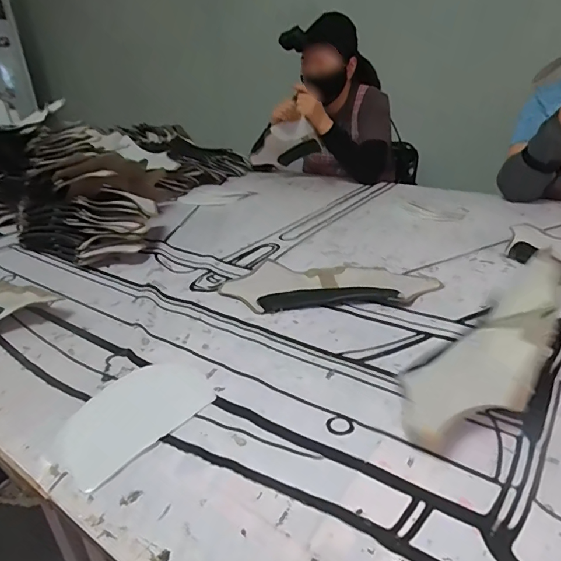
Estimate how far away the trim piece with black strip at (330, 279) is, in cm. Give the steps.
Endpoints: (218, 292), (437, 279)
Real span ≈ 37.9 cm
Apparent span = sqrt((437 - 218)^2 + (292 - 279)^2) = 219 px
Focal length ≈ 450 px
Distance from the camera = focal length * real span / apparent span = 450 * 37.9 / 219 = 77.9 cm
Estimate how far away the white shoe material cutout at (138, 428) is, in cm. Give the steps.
Endpoints: (62, 467), (193, 369)
Real span ≈ 19.3 cm
Apparent span = sqrt((193 - 62)^2 + (467 - 369)^2) = 164 px
Distance from the camera = focal length * real span / apparent span = 450 * 19.3 / 164 = 53.0 cm
